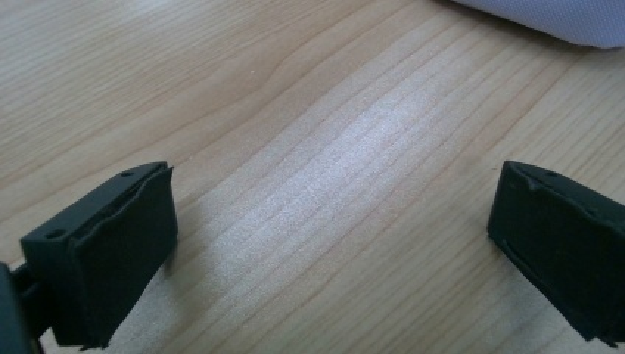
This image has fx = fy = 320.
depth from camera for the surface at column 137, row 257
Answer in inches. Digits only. 2.7
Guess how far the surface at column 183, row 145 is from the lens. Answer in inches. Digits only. 4.3
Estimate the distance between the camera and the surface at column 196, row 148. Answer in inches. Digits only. 4.3
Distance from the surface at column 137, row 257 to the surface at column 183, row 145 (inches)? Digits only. 1.9
